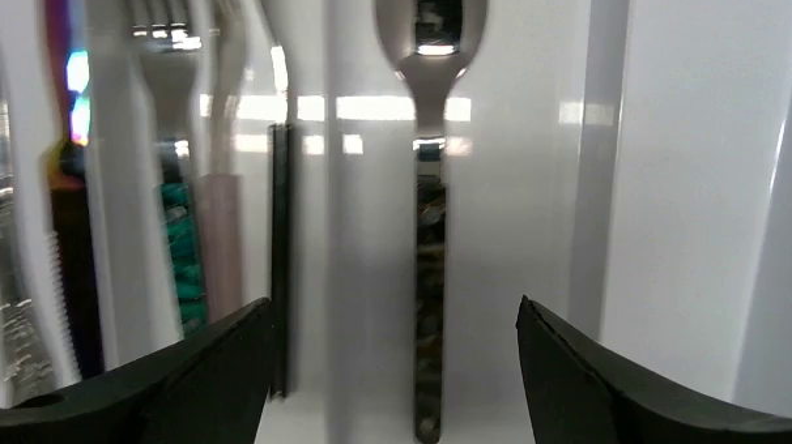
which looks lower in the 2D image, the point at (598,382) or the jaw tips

the point at (598,382)

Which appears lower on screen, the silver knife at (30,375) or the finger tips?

the silver knife at (30,375)

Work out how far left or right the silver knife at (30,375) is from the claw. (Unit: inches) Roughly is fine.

left by 6 inches

